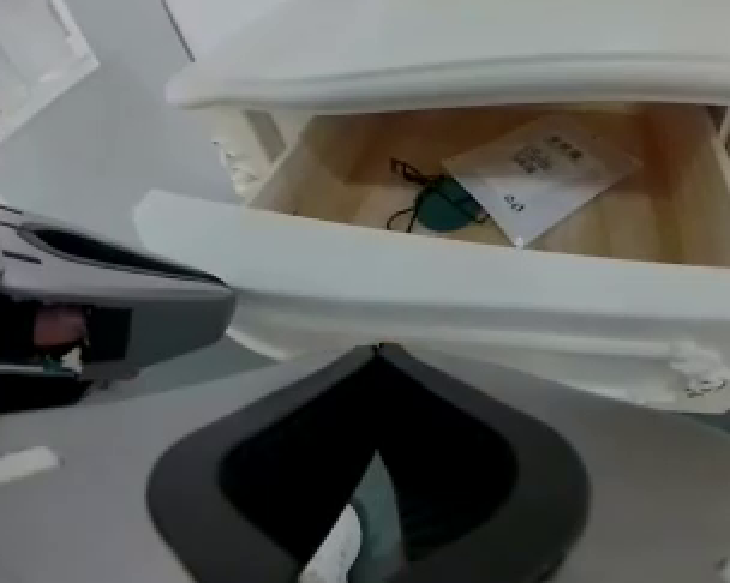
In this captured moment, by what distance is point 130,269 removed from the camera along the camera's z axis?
0.409ft

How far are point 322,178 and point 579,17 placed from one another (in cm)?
23.8

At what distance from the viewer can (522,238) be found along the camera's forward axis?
0.237 metres

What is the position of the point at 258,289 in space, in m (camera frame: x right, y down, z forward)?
(-0.050, 0.000, 0.170)

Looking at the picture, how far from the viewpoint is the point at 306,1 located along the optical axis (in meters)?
0.344

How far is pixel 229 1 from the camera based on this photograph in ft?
1.969

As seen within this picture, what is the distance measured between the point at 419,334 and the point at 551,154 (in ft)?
0.739

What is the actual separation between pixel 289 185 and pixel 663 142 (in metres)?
0.315

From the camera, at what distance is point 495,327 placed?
138 millimetres

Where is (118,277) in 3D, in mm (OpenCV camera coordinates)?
(-80, 0, 110)

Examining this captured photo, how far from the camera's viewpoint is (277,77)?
0.220 m

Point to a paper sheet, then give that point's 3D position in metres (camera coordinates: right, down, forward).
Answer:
[539, 173], at (0.143, -0.090, 0.265)

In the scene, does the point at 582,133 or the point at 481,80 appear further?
the point at 582,133

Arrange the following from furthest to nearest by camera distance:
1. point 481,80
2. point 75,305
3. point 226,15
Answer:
point 226,15 > point 481,80 > point 75,305

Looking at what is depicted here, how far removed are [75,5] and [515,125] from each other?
0.914 metres

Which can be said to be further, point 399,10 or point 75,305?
point 399,10

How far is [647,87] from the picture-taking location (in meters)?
0.133

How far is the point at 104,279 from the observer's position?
105 millimetres
